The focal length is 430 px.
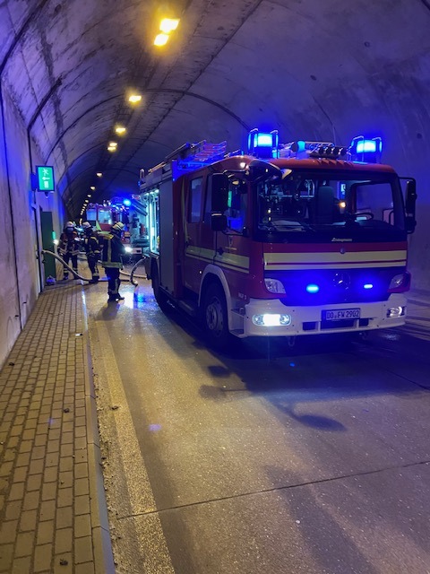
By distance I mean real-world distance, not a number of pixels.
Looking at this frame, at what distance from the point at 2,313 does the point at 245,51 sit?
29.7 feet

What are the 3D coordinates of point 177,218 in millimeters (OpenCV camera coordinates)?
(-705, -1299, 8141)

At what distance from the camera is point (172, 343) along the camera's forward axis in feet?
23.3

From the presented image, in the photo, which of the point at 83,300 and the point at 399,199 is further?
the point at 83,300

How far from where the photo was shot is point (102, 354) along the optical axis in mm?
6543

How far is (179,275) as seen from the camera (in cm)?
828

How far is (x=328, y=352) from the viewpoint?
6402 mm

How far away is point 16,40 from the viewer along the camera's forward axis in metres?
5.82

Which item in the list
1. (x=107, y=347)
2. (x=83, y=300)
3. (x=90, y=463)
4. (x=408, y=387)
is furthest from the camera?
(x=83, y=300)

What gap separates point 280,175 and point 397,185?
74.7 inches

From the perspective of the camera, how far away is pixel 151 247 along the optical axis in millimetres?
11055

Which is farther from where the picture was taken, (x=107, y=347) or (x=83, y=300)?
(x=83, y=300)

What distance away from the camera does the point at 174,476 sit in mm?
3391

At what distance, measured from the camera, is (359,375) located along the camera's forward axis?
5480 mm

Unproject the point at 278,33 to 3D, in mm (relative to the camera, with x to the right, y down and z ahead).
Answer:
(1465, -5869, 9961)

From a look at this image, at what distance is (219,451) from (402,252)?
12.4ft

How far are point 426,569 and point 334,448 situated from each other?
1.33 metres

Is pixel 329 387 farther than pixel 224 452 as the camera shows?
Yes

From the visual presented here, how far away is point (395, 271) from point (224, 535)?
14.0ft

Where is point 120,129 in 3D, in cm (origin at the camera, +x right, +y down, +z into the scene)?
(-413, -688, 1878)

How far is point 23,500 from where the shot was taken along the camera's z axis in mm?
2908

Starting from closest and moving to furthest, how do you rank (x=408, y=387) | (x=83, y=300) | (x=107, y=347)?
(x=408, y=387) → (x=107, y=347) → (x=83, y=300)

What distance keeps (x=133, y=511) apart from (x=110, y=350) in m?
3.95
